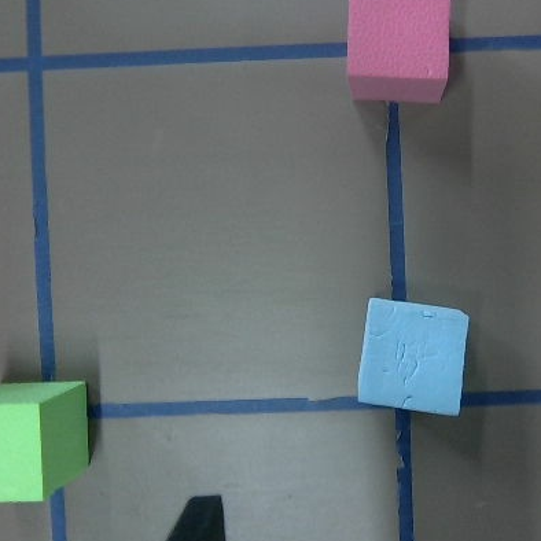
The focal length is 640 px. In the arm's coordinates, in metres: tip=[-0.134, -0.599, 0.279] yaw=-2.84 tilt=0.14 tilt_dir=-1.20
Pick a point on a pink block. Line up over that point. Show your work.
Pink block: at (398, 11)
Where the gripper would land: (393, 384)
Gap right in the picture ≈ 0.008 m
Gap up in the picture ≈ 0.214 m
Picture right, in the arm's axes = (cos(yaw), sin(yaw)) = (cos(-2.84), sin(-2.84)) = (-0.955, -0.297)
Picture up, in the arm's axes = (-sin(yaw), cos(yaw)) = (0.297, -0.955)
Move = gap right · picture right + gap up · picture up = 0.008 · (-0.955, -0.297) + 0.214 · (0.297, -0.955) = (0.056, -0.207) m
Target = tip + move = (-0.134, -0.599) + (0.056, -0.207) = (-0.078, -0.806) m
Length of the move = √(0.056² + (-0.207)²) = 0.214 m
Already lined up (within 0.02 m)? 0.214 ≥ 0.02, so no
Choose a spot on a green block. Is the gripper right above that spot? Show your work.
Green block: at (14, 437)
Where the gripper would land: (393, 384)
Gap right in the picture ≈ -0.224 m
Gap up in the picture ≈ -0.027 m
Picture right, in the arm's axes = (cos(yaw), sin(yaw)) = (cos(-2.84), sin(-2.84)) = (-0.955, -0.297)
Picture up, in the arm's axes = (-sin(yaw), cos(yaw)) = (0.297, -0.955)
Move = gap right · picture right + gap up · picture up = -0.224 · (-0.955, -0.297) + (-0.027) · (0.297, -0.955) = (0.206, 0.092) m
Target = tip + move = (-0.134, -0.599) + (0.206, 0.092) = (0.072, -0.507) m
Length of the move = √(0.206² + 0.092²) = 0.226 m
Lined up (within 0.02 m)? 0.226 ≥ 0.02, so no
